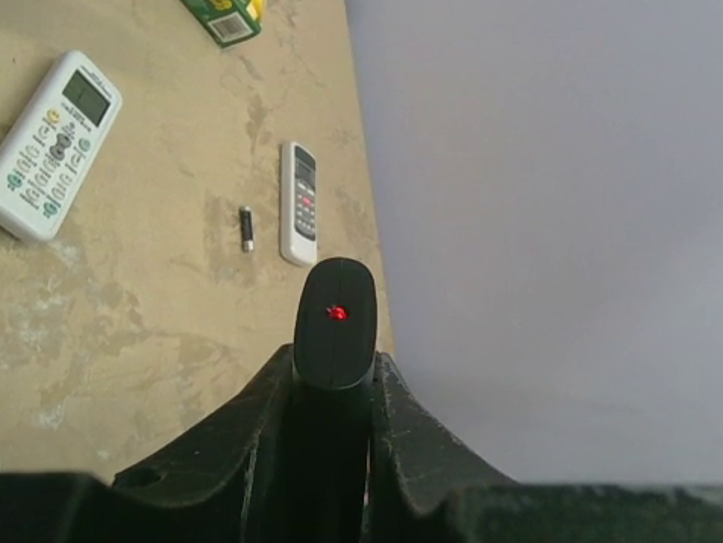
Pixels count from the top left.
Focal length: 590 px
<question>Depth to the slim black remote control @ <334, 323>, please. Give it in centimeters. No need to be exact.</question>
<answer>10 centimeters.</answer>
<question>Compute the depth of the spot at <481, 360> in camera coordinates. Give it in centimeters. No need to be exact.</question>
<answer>83 centimeters.</answer>
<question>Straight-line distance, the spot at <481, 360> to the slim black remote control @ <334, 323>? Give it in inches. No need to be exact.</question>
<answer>30 inches.</answer>
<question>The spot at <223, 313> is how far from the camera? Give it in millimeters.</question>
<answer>512 millimeters.</answer>
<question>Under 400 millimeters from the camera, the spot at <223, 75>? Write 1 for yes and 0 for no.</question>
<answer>0</answer>
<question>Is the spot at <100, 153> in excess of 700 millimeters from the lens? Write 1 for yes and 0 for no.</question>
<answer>0</answer>
